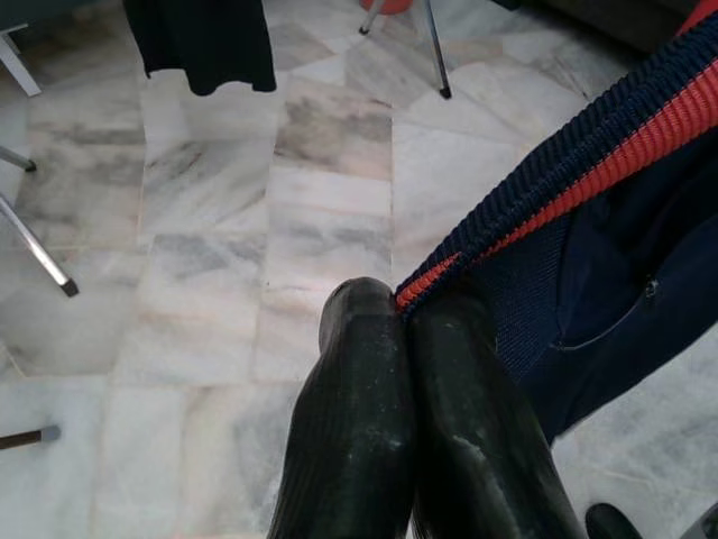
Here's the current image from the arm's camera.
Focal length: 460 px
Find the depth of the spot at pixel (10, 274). 96.6 centimeters.
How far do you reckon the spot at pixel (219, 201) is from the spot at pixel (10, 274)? 46.3 centimeters.
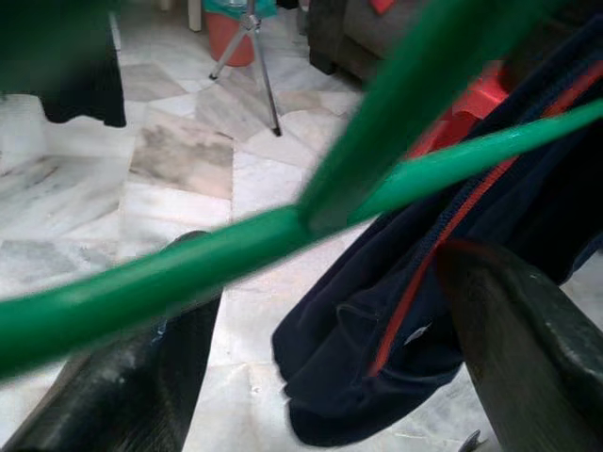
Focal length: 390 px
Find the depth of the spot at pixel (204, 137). 127.6 centimeters.
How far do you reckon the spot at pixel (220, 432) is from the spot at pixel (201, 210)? 57.3 centimeters.
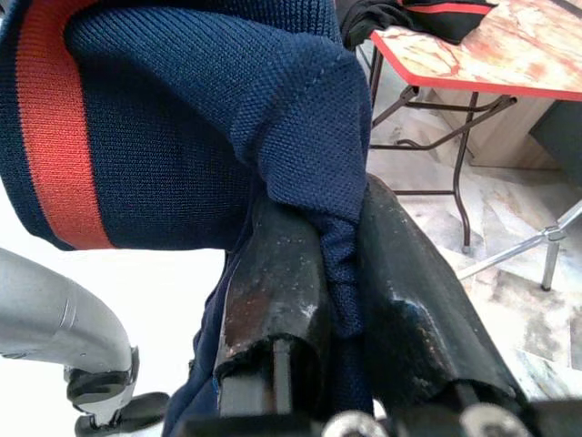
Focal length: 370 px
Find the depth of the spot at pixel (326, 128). 6.6 centimeters.
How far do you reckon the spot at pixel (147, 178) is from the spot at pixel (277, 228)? 5.1 centimeters.
